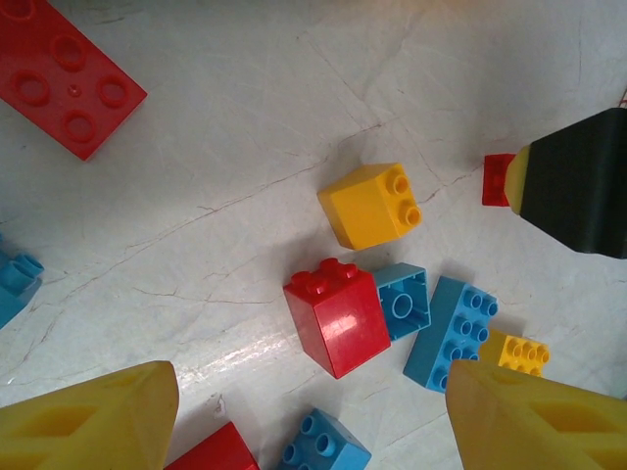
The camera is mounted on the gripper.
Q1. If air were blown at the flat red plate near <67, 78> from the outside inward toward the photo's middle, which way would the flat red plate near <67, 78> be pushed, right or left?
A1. right

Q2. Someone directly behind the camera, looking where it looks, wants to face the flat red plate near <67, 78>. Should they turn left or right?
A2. left

